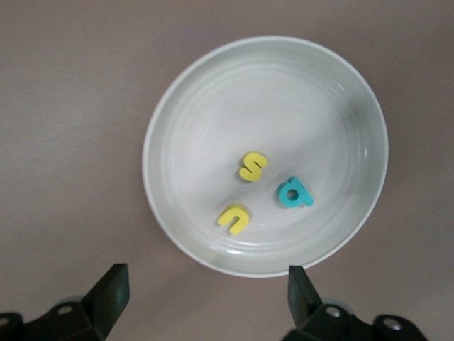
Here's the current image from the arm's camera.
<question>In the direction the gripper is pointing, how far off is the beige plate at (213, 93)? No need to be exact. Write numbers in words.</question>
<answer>sixty-nine millimetres</answer>
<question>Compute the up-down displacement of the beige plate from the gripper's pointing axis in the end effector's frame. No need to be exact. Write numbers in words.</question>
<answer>one hundred fifteen millimetres up</answer>
